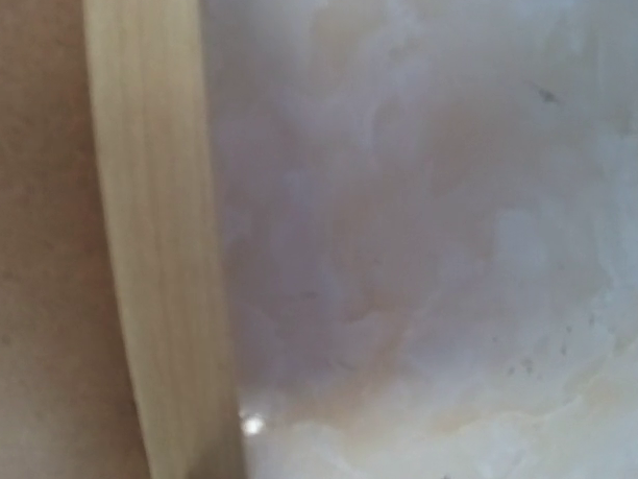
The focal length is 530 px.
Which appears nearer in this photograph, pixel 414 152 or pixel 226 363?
pixel 226 363

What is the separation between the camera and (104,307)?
0.090 metres

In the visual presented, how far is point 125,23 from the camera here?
0.075 m

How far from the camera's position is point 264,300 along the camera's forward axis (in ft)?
0.381

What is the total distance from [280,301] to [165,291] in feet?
0.121

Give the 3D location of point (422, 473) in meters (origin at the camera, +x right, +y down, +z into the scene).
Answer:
(0.029, 0.064, 0.138)

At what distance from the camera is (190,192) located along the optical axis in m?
0.083

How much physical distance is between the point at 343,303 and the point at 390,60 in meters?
0.056

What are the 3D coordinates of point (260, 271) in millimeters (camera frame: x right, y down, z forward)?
(-13, 7, 115)

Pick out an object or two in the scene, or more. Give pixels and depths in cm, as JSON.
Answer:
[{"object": "rail", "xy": [154, 226], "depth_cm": 8.2}]

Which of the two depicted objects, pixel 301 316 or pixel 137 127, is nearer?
pixel 137 127

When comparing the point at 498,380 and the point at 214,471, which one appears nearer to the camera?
the point at 214,471

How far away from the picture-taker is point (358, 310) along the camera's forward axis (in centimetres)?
12.3

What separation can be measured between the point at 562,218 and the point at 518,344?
36 mm

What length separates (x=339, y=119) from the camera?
0.370 feet

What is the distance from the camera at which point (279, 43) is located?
0.349 ft

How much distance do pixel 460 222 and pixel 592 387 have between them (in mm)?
74

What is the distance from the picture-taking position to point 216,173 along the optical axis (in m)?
0.108
